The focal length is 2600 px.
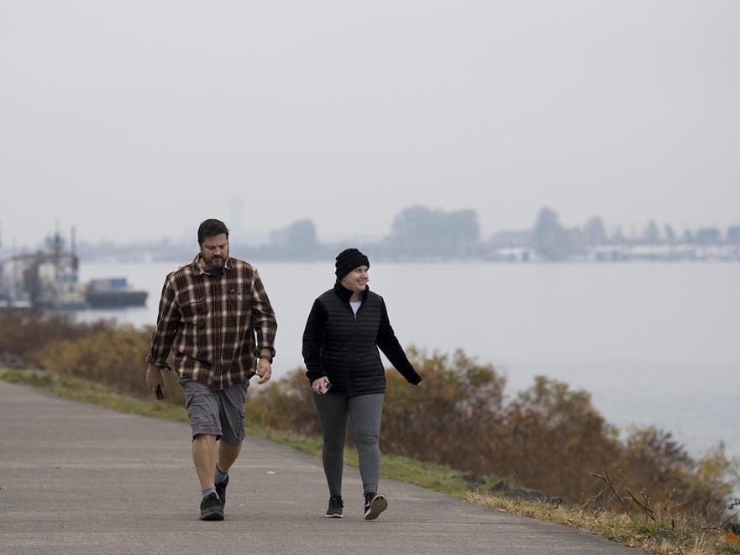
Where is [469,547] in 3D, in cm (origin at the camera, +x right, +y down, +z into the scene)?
(61, 165, 1587)

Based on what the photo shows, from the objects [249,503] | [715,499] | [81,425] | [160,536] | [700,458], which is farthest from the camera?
[700,458]

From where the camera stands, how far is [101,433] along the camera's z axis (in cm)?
3023

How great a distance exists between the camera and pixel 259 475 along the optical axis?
23.7m

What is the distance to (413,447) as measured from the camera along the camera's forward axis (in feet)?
138

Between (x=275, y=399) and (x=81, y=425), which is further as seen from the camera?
(x=275, y=399)

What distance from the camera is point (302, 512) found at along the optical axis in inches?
753

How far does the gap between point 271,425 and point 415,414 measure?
5.50 metres

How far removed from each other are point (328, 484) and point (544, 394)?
30.9 metres

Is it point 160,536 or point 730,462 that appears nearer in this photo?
point 160,536

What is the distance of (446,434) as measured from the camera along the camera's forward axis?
4391cm

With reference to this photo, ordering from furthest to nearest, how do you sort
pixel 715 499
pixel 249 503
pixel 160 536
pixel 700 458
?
pixel 700 458, pixel 715 499, pixel 249 503, pixel 160 536

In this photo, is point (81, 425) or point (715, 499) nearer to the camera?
point (81, 425)

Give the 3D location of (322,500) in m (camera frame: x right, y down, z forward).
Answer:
(-0.37, 1.78, 20.69)

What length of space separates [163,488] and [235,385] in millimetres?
4143

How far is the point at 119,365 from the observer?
200 feet

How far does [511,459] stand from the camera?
4016cm

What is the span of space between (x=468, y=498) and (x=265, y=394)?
85.0 feet

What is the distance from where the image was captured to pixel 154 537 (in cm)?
1578

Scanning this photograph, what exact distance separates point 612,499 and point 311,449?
160 inches

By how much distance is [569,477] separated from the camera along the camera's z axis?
3878cm

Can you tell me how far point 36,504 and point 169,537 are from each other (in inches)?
135

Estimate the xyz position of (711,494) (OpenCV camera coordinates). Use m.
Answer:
(5.81, 3.70, 44.22)
